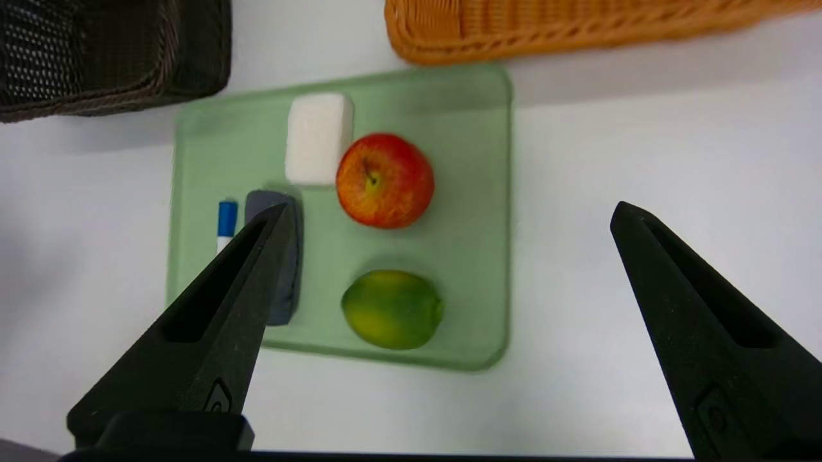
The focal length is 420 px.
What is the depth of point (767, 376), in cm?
6.5
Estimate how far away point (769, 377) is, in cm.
6.5
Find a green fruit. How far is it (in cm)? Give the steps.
Position in the image: (392, 303)
Endpoints: (343, 297), (439, 321)
Size in the image = sqrt((439 - 343)**2 + (321 - 297)**2) = 99 px
Physical size ~ 8.0 cm
Distance from the camera = focal length * physical size / size in the image = 420 * 8.0 / 99 = 33.9 cm
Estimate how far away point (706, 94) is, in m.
0.304
